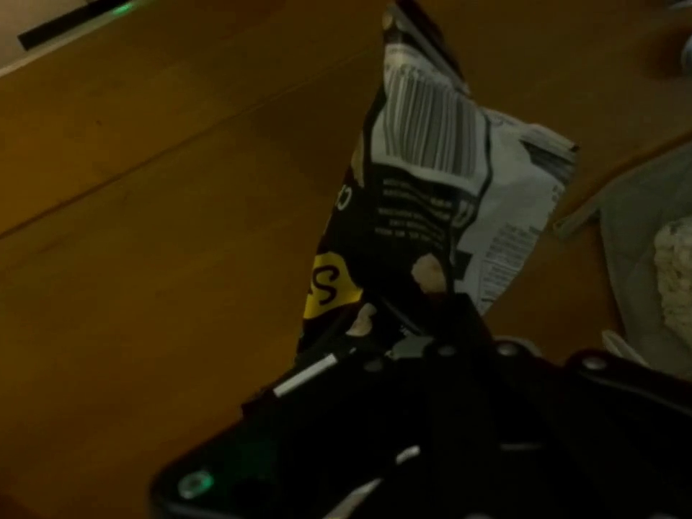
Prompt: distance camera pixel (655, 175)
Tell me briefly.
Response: The depth of pixel (655, 175) is 40.5 centimetres.

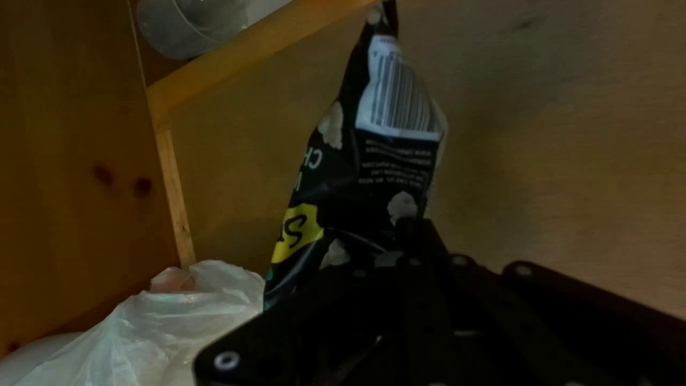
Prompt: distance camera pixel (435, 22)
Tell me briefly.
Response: The depth of pixel (435, 22) is 34.3 centimetres.

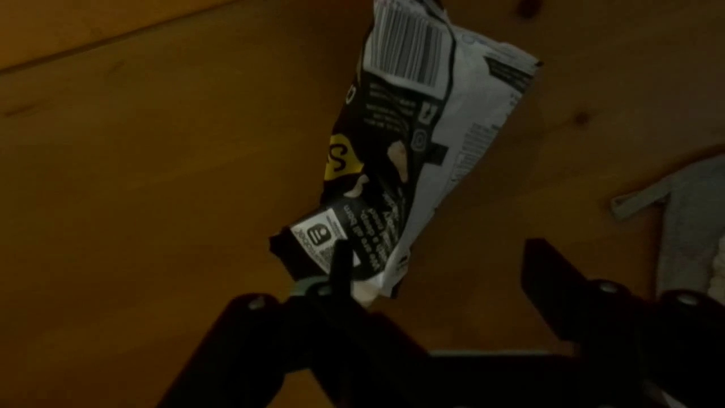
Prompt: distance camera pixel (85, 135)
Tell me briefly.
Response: The depth of pixel (85, 135) is 23.4 centimetres.

